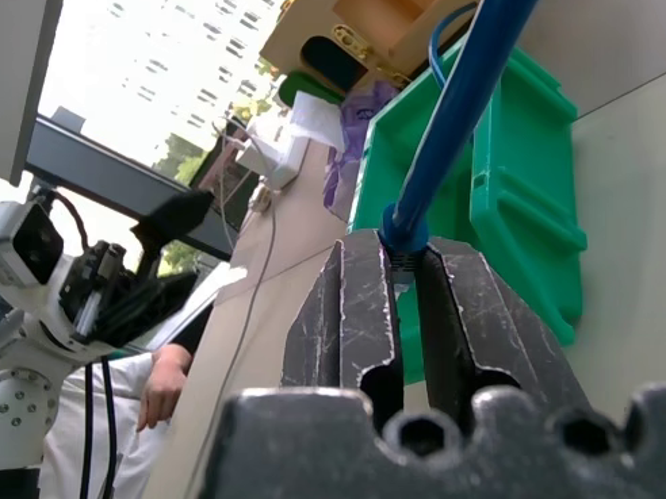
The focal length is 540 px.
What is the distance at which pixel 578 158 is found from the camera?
294 mm

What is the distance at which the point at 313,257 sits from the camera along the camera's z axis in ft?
1.94

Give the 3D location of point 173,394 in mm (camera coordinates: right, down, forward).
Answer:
(-252, 230, 862)

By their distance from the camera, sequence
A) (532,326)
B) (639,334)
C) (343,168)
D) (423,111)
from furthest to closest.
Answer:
(343,168), (423,111), (639,334), (532,326)

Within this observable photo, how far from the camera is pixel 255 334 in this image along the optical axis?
63.5 centimetres

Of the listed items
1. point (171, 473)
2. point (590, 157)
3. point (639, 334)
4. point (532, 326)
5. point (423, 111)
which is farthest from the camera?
point (171, 473)

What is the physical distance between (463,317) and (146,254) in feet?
1.07

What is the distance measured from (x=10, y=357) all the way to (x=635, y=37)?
0.45 meters

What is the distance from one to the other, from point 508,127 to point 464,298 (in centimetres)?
21.1

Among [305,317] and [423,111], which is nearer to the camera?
[305,317]

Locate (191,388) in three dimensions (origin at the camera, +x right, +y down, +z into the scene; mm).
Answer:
(-200, 198, 767)

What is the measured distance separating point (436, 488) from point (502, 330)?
2.9cm

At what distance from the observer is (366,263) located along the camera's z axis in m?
0.08

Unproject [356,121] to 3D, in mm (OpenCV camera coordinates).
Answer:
(23, -125, 513)

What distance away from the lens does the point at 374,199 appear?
1.139 ft

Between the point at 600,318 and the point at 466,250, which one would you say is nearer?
the point at 466,250

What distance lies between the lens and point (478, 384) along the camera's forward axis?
63 millimetres

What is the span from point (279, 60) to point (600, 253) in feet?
1.36

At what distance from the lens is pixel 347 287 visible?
0.250ft

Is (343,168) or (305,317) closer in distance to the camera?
(305,317)

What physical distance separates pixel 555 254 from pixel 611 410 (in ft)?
0.24

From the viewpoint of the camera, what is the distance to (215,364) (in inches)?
27.98

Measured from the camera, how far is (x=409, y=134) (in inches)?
14.64
